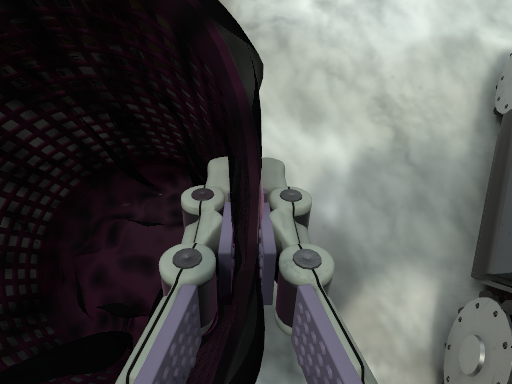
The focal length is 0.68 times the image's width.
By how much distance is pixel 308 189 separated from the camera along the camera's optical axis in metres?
0.44

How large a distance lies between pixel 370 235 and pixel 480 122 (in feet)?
0.69

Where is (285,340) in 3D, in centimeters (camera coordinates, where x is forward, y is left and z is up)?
(39.6, -3.3, -16.6)

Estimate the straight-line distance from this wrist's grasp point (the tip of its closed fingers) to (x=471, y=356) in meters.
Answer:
0.31

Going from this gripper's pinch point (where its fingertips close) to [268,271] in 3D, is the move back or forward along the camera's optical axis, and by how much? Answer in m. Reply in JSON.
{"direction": "back", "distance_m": 0.038}

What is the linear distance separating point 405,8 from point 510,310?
0.42 metres

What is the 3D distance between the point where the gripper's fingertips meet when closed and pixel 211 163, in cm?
2.1

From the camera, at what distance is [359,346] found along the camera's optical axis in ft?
1.28

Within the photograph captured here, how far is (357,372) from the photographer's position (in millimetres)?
70

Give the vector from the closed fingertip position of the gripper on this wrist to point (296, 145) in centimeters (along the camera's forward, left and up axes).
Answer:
(32.1, -5.7, 6.5)

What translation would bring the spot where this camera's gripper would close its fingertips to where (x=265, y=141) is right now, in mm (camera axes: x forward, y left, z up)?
(325, -16, 70)

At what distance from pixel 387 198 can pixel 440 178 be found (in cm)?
7.2

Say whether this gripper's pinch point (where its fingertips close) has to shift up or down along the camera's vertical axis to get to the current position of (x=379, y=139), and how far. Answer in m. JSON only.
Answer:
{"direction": "up", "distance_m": 0.072}

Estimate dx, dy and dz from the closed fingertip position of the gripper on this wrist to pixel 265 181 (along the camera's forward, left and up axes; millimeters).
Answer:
(-9, -7, 8)

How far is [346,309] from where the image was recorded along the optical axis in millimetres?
402

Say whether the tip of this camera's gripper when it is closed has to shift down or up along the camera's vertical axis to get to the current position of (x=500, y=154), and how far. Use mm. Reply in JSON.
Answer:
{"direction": "up", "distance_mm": 43}

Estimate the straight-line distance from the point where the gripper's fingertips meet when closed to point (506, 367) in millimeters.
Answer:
278

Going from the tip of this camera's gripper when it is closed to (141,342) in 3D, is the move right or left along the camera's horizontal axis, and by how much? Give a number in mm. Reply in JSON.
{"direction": "left", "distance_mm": 22}

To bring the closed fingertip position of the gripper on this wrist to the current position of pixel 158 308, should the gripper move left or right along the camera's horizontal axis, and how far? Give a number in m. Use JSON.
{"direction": "left", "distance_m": 0.021}

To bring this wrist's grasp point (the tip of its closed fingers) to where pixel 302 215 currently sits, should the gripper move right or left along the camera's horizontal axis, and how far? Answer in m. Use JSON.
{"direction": "right", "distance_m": 0.020}
